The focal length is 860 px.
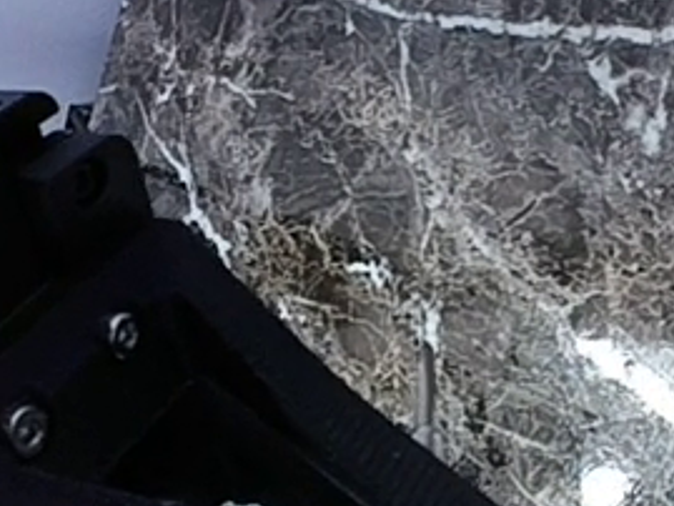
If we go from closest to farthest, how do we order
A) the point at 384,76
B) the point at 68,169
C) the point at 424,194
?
the point at 68,169, the point at 424,194, the point at 384,76

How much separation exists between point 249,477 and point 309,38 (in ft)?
1.062

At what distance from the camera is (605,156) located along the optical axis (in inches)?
10.92

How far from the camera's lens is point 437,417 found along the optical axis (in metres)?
0.336

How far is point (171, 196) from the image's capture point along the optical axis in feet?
1.783

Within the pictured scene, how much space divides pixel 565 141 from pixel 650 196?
0.041 meters

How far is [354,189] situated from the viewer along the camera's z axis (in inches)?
15.22

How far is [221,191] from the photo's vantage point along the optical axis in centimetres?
48.8

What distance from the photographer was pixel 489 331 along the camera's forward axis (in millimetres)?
316

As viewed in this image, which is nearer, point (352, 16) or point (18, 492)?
point (18, 492)

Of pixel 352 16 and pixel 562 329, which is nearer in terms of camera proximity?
pixel 562 329

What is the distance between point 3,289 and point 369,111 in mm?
274

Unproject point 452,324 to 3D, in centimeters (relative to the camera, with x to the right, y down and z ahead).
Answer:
(4.5, 2.8, 33.2)

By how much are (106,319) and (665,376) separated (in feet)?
0.627

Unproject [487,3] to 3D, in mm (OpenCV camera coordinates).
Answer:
(58, -98, 325)

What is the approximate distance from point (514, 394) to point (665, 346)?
0.066m

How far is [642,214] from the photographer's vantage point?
10.39 inches

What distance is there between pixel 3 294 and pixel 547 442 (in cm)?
21.7

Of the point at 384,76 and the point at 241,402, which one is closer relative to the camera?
the point at 241,402

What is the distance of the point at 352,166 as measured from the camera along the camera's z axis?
39.0 centimetres

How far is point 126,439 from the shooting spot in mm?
123

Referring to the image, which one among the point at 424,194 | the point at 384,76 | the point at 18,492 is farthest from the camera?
the point at 384,76

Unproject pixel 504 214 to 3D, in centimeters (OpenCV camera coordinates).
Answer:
(6.2, -1.5, 31.3)
